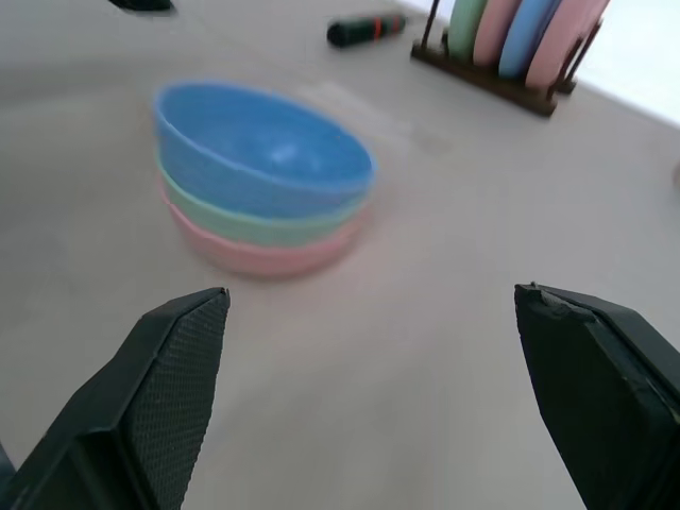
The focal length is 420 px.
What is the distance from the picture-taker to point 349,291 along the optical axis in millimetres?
281

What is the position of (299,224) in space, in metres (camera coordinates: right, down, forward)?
(-0.020, -0.017, 0.235)

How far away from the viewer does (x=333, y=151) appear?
1.008 ft

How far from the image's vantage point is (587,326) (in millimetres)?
70

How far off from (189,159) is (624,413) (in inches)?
8.25

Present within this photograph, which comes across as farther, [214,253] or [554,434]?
[214,253]

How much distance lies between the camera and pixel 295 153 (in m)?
0.314

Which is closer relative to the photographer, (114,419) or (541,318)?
(114,419)

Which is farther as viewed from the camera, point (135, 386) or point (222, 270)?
point (222, 270)

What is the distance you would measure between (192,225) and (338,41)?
0.420 metres

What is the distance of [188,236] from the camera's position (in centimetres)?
27.0

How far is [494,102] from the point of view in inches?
21.88

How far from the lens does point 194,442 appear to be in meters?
0.079

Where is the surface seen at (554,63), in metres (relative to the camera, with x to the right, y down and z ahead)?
(0.264, -0.230, 0.496)

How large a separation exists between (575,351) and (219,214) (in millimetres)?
193

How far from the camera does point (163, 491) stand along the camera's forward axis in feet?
0.214

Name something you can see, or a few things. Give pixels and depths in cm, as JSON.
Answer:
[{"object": "small smooth salmon-pink bowl", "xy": [260, 256], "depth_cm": 25.3}, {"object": "pale mint-green plastic bowl", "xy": [256, 221], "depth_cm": 23.0}]
